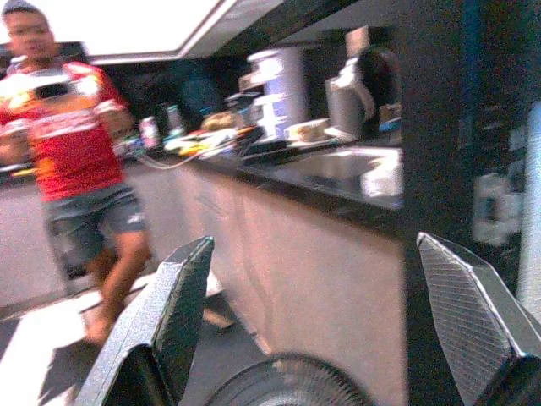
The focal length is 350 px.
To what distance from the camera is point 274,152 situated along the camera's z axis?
3.352 ft

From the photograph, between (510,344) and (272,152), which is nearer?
(510,344)

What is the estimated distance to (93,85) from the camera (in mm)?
1239

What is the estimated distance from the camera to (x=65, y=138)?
3.896 ft

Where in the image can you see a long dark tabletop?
[339,181]

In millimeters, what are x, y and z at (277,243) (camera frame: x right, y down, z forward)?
(12, 119, 982)

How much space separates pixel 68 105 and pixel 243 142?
0.655 metres

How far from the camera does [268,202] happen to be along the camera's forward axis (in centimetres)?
98.2

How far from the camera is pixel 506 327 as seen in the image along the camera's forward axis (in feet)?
0.227

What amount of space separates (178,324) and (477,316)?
67mm

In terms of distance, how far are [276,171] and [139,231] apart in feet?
2.159

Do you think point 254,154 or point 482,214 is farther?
point 254,154

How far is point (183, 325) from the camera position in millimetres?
80

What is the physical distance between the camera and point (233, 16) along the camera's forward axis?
4.447 ft

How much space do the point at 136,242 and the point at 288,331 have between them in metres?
0.638

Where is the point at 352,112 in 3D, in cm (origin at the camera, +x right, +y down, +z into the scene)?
(25.1, -27.9, 108.9)

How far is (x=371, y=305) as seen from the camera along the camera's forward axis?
2.185 feet

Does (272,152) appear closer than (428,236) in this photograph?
No
